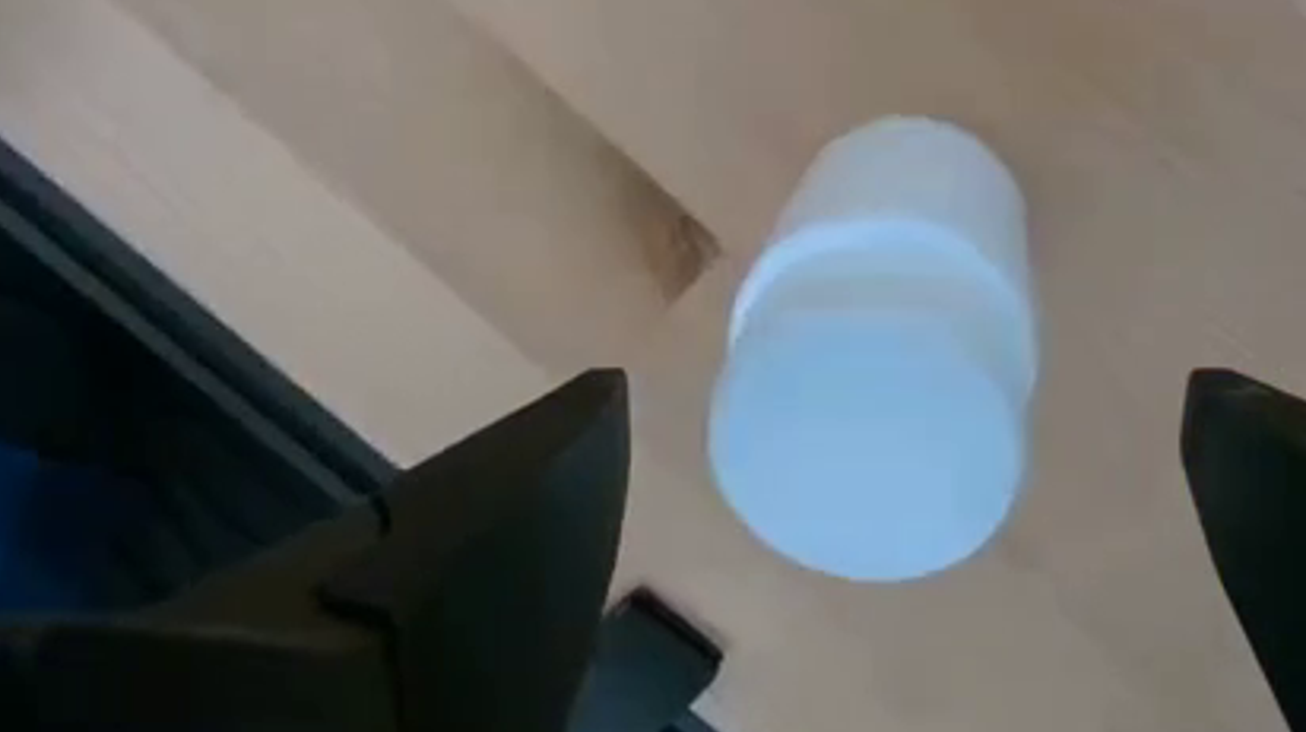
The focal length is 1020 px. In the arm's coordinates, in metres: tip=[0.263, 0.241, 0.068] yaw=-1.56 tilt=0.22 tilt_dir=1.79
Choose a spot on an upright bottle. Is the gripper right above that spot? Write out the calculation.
Upright bottle: at (879, 385)
Going straight down, the gripper lands at: (909, 383)
Error right in the image ≈ -0.003 m
Error up in the image ≈ -0.001 m
Image right, in the arm's axes = (cos(yaw), sin(yaw)) = (cos(-1.56), sin(-1.56)) = (0.011, -1.000)
Image up, in the arm's axes = (-sin(yaw), cos(yaw)) = (1.000, 0.011)
Move = error right × image right + error up × image up = -0.003 × (0.011, -1.000) + (-0.001) × (1.000, 0.011) = (-0.001, 0.003) m
Goal = tip + move = (0.263, 0.241) + (-0.001, 0.003) = (0.262, 0.244) m
Length of the move = √((-0.001)² + 0.003²) = 0.003 m
Lined up (within 0.02 m)? 0.003 < 0.02, so yes
